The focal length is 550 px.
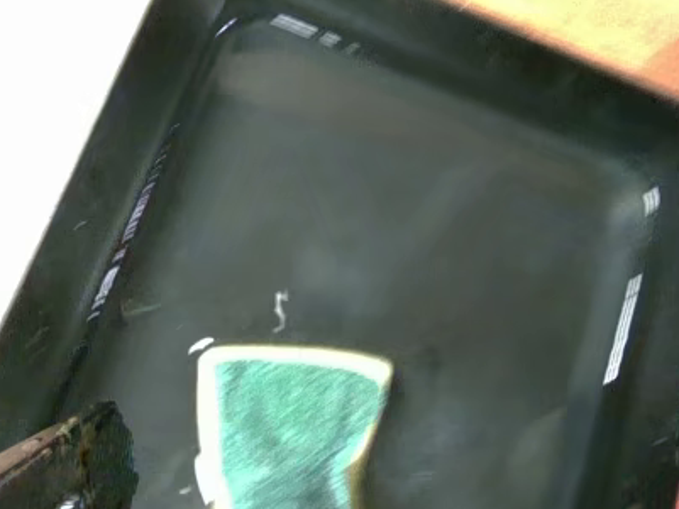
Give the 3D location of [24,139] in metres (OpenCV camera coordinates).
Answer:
(-0.102, -0.038, 0.191)

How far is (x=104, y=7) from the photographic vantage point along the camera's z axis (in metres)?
0.20

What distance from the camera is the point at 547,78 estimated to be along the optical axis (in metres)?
0.17

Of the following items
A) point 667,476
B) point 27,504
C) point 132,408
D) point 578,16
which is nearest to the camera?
point 27,504

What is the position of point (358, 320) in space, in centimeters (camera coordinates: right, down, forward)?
(0.7, 2.2, 18.6)

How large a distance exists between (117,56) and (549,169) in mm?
158

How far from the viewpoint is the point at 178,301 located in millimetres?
184

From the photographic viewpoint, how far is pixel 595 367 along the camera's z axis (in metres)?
0.19

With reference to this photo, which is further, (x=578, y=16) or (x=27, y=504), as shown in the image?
(x=578, y=16)

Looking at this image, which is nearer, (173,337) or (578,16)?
(173,337)

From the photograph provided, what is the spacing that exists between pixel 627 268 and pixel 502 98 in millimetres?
78

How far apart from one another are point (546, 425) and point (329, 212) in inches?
4.15

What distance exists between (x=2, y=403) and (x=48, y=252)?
0.134 feet

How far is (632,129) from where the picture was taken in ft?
0.59

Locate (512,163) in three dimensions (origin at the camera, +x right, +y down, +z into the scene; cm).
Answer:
(6.3, -3.4, 19.5)

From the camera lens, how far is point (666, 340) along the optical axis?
17.1 centimetres

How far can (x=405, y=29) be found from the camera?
17.9 cm

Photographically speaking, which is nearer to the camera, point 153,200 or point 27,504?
point 27,504

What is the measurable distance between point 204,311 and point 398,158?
0.08m

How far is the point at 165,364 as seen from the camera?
0.18 m

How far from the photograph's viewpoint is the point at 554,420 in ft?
0.61

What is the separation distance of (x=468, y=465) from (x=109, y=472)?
0.12 meters

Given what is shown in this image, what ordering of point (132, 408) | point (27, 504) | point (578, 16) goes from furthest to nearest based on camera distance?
1. point (578, 16)
2. point (132, 408)
3. point (27, 504)
